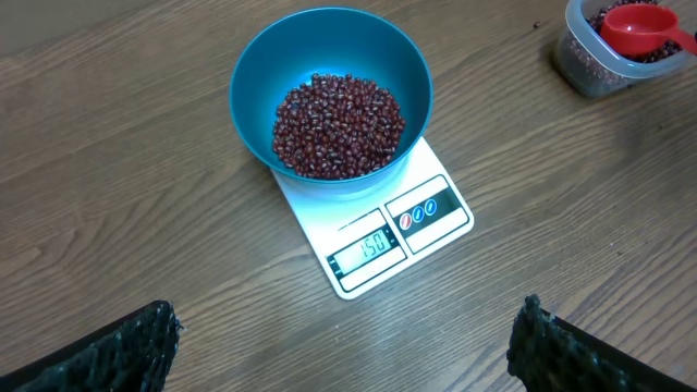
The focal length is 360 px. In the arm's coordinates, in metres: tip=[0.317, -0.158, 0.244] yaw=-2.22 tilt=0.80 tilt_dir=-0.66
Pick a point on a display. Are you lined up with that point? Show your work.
Display: pixel (374, 245)
Spot straight below the gripper: (346, 323)
Offset right in the picture: about 0.025 m
Offset up in the picture: about 0.071 m
Picture right, in the arm's axes = (cos(yaw), sin(yaw)) = (cos(-2.22), sin(-2.22)) = (-0.605, -0.797)
Picture up, in the arm's axes = (-sin(yaw), cos(yaw)) = (0.797, -0.605)
Move = offset right * picture right + offset up * picture up = 0.025 * (-0.605, -0.797) + 0.071 * (0.797, -0.605) = (0.041, -0.063) m
New position = tip + move = (0.317, -0.158) + (0.041, -0.063) = (0.358, -0.221) m
Distance to move = sqrt(0.041^2 + (-0.063)^2) = 0.075 m
Lined up (within 0.02 m)? 0.075 >= 0.02, so no
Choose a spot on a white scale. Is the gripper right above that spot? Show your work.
White scale: pixel (376, 223)
Spot straight below the gripper: (346, 323)
Offset right in the picture: about 0.027 m
Offset up in the picture: about 0.091 m
Picture right, in the arm's axes = (cos(yaw), sin(yaw)) = (cos(-2.22), sin(-2.22)) = (-0.605, -0.797)
Picture up, in the arm's axes = (-sin(yaw), cos(yaw)) = (0.797, -0.605)
Move = offset right * picture right + offset up * picture up = 0.027 * (-0.605, -0.797) + 0.091 * (0.797, -0.605) = (0.056, -0.077) m
New position = tip + move = (0.317, -0.158) + (0.056, -0.077) = (0.373, -0.235) m
Distance to move = sqrt(0.056^2 + (-0.077)^2) = 0.095 m
Lined up (within 0.02 m)? 0.095 >= 0.02, so no
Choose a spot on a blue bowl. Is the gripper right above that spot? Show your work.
Blue bowl: pixel (338, 41)
Spot straight below the gripper: (346, 323)
Offset right in the picture: about -0.011 m
Offset up in the picture: about 0.256 m
Picture right, in the arm's axes = (cos(yaw), sin(yaw)) = (cos(-2.22), sin(-2.22)) = (-0.605, -0.797)
Picture up, in the arm's axes = (-sin(yaw), cos(yaw)) = (0.797, -0.605)
Move = offset right * picture right + offset up * picture up = -0.011 * (-0.605, -0.797) + 0.256 * (0.797, -0.605) = (0.211, -0.146) m
New position = tip + move = (0.317, -0.158) + (0.211, -0.146) = (0.528, -0.304) m
Distance to move = sqrt(0.211^2 + (-0.146)^2) = 0.257 m
Lined up (within 0.02 m)? 0.257 >= 0.02, so no
